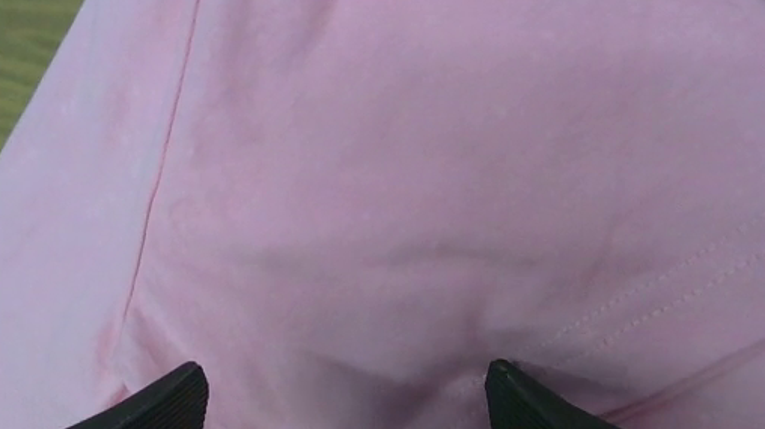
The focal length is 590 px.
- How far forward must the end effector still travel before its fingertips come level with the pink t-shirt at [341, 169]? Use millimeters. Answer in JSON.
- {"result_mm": 54}
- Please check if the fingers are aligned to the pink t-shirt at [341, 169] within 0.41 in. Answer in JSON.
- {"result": false}
